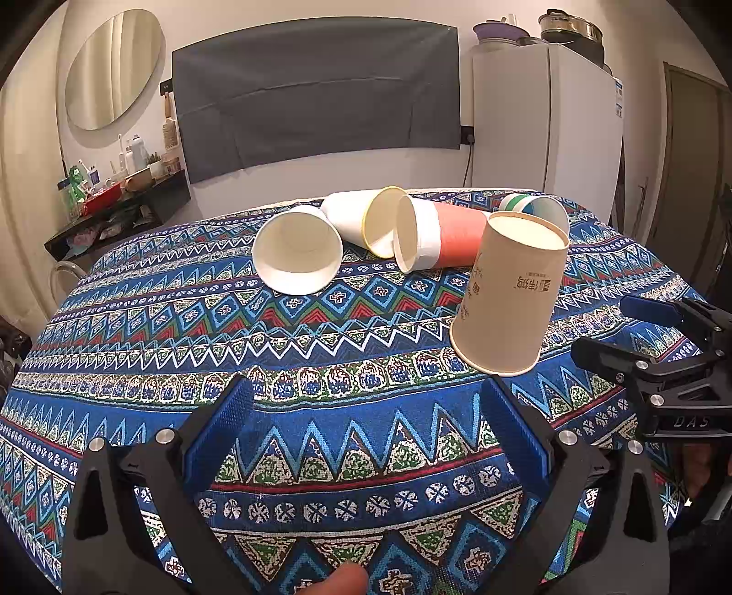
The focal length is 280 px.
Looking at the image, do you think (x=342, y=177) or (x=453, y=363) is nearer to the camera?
(x=453, y=363)

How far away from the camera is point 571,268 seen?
25.9cm

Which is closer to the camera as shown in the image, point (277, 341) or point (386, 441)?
point (386, 441)

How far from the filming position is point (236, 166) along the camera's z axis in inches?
36.91

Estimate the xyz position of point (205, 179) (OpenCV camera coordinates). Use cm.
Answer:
(-64.3, -48.1, 93.6)

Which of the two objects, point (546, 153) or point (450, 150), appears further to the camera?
point (450, 150)

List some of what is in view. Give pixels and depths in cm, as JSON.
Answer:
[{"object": "brown paper cup", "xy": [508, 293], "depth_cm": 13.5}]

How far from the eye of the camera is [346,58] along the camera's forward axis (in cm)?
77.6

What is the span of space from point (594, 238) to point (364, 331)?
1.313ft

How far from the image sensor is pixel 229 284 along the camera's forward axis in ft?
0.87

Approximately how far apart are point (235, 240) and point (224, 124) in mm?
823

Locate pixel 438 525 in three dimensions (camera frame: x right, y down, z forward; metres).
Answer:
(0.034, 0.103, 0.093)

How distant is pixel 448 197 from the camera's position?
452 mm

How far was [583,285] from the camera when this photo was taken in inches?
9.13

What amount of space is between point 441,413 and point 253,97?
112.9 centimetres

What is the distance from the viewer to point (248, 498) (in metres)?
0.10

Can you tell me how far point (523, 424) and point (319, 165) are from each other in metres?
1.12

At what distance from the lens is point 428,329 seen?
20.2 cm
